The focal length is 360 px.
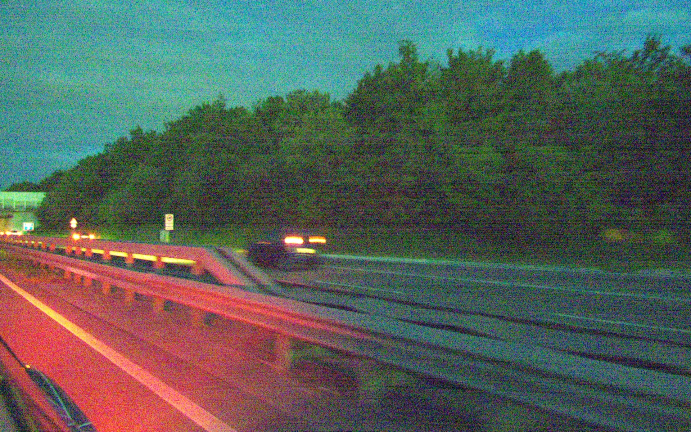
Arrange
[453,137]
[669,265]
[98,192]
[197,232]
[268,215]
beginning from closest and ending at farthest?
[669,265]
[453,137]
[268,215]
[197,232]
[98,192]

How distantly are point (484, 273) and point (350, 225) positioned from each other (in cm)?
1334

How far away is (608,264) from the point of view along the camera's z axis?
1621 cm

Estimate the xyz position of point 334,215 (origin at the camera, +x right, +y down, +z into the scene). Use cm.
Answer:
(-43, 2, 2807)

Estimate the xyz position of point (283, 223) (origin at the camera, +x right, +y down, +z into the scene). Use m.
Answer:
(-4.96, 0.73, 31.69)

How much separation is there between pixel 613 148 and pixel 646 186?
3.93 metres

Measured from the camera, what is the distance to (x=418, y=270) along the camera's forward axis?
14082 mm

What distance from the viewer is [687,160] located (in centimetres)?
1807

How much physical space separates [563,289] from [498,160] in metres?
12.2

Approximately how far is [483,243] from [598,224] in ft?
19.0

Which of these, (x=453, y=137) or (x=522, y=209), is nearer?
(x=522, y=209)

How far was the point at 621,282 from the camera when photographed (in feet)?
35.0

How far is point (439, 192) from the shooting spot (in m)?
20.7

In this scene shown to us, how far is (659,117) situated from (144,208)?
174ft

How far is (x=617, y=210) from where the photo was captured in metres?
17.7

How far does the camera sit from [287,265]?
41.0 feet

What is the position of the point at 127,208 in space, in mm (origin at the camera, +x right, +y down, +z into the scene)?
(-27782, -816, 46825)

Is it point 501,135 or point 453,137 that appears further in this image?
point 453,137

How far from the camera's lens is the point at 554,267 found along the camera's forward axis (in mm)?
14555

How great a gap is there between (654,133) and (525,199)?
25.2ft

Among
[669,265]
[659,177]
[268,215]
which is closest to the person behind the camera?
[669,265]

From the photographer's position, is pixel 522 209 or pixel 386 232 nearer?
pixel 522 209

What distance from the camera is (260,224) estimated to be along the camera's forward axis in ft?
109
